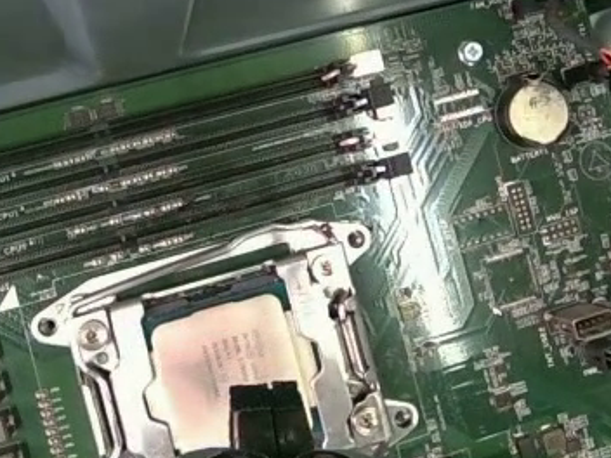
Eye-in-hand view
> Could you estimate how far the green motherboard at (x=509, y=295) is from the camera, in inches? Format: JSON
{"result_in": 8.5}
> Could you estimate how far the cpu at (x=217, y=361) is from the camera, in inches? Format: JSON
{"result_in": 7.7}
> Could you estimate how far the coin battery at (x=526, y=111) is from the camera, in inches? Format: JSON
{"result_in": 8.4}
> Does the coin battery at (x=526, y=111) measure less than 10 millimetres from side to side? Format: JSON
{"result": false}
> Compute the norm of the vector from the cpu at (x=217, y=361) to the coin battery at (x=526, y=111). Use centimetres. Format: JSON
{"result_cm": 12.1}
